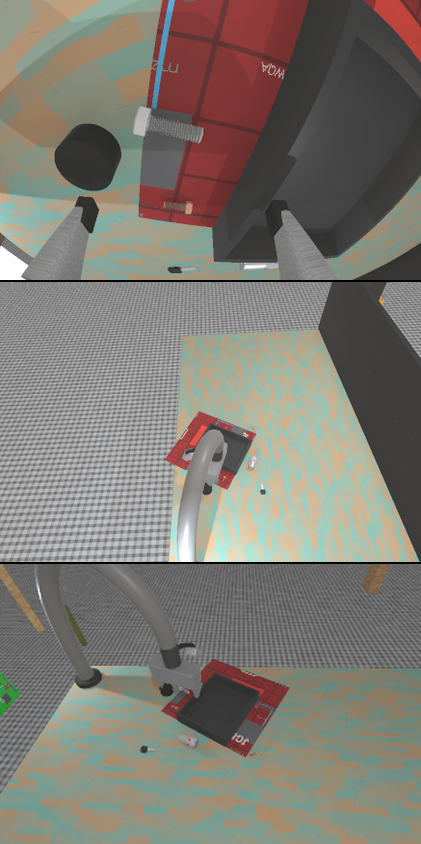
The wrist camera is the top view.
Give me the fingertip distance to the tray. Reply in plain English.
About 129 millimeters straight-line.
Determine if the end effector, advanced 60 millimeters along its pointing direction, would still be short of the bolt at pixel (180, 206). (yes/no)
No
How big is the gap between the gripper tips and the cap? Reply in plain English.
approx 63 millimeters
